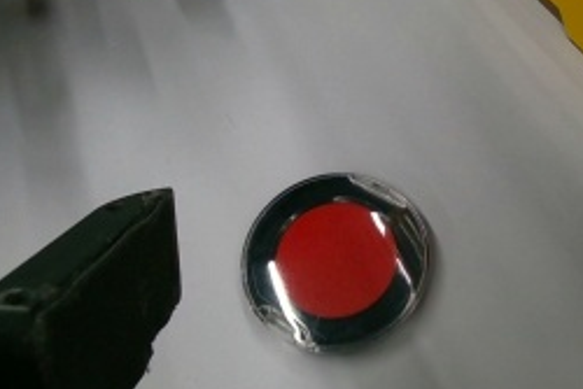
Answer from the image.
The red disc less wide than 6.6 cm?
Yes.
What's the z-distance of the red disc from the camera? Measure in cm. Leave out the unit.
16.6
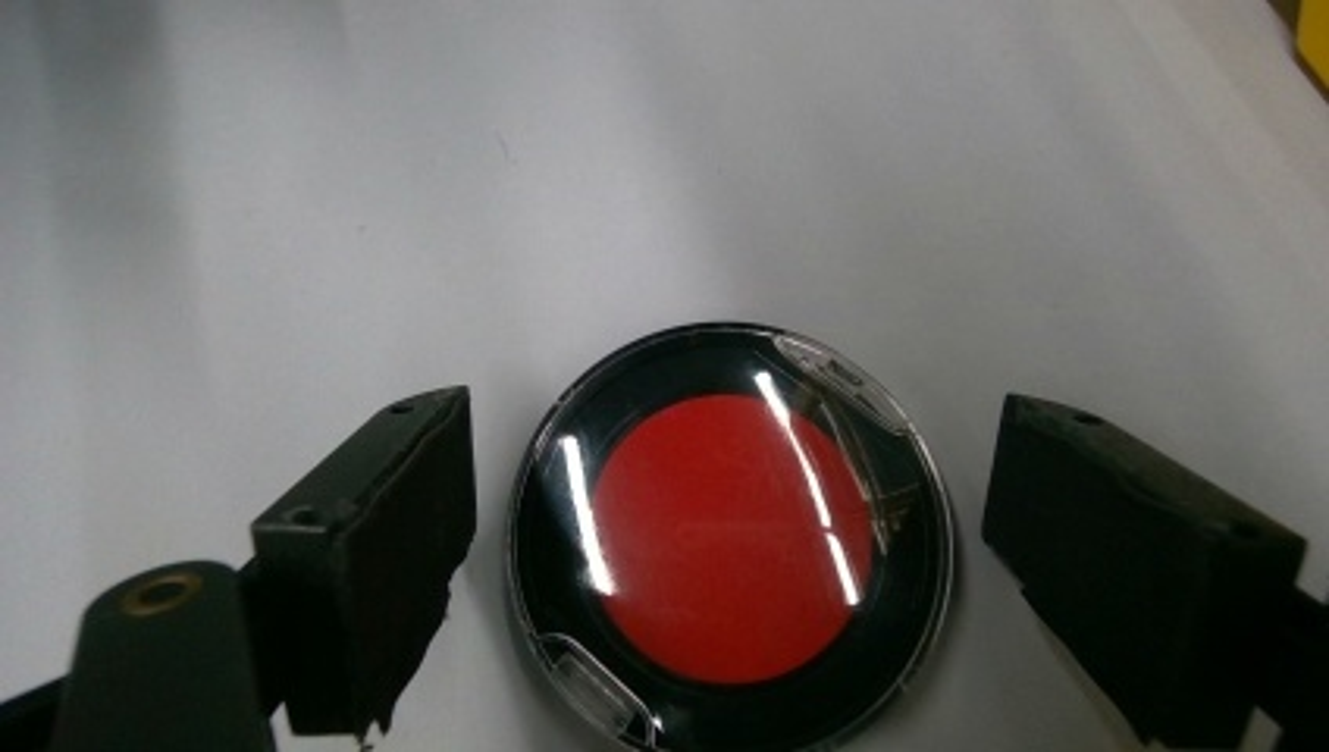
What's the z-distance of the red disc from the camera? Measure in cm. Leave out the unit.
9.6
